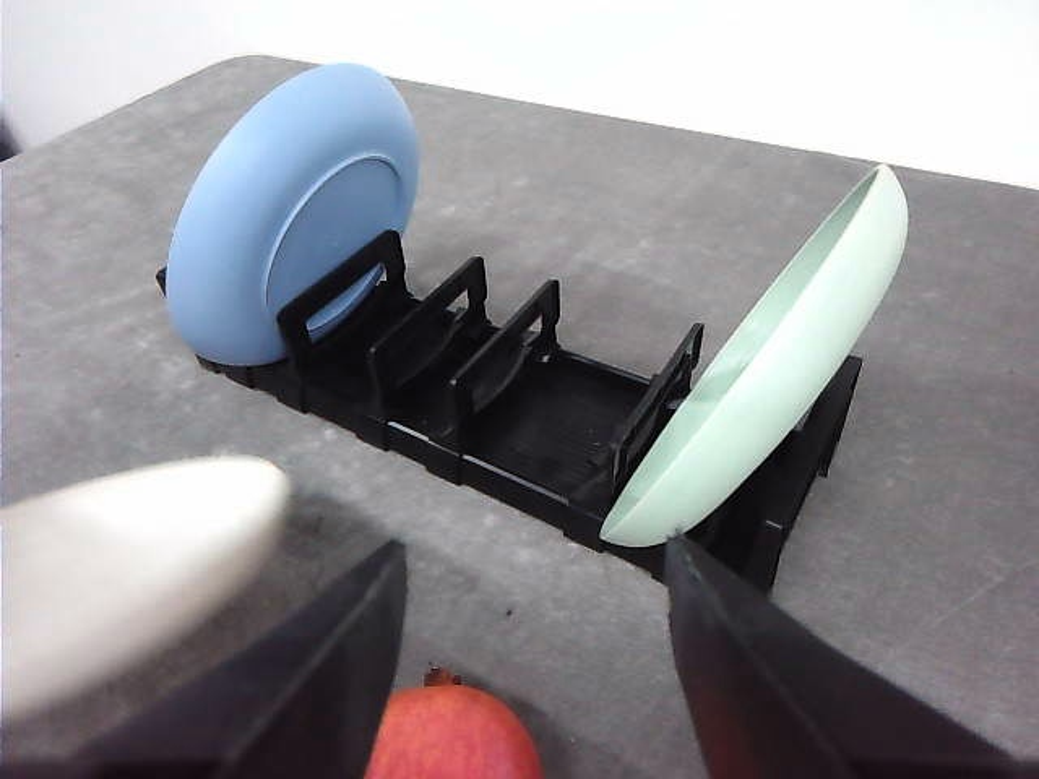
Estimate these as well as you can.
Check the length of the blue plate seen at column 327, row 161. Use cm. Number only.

18.4

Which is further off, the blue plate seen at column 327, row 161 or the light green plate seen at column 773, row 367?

blue plate

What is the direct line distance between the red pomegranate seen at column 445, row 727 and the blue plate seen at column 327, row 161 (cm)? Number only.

28.7

